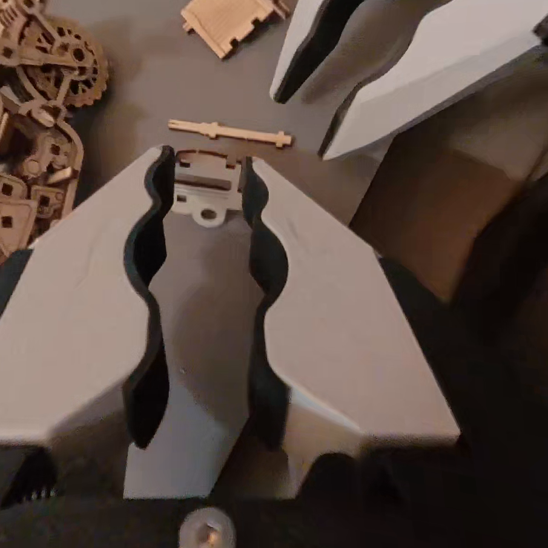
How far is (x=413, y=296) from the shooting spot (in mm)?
90

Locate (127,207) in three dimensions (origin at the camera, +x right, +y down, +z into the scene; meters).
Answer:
(-0.033, -0.015, 0.103)

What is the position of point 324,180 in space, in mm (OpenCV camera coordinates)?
(17, -35, 175)

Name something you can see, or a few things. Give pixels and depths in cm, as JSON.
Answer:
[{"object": "part-built wooden motorcycle model", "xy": [6, 103], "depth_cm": 13.8}, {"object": "thin wooden stick", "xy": [230, 131], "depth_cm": 17.3}]

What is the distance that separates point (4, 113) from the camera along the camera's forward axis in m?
0.132

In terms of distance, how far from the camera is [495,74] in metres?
0.123

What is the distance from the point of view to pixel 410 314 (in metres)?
0.087

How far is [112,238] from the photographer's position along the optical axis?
0.311ft

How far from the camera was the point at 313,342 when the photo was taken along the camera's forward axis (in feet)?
0.263

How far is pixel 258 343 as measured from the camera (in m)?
0.082

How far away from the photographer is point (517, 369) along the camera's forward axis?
172 millimetres
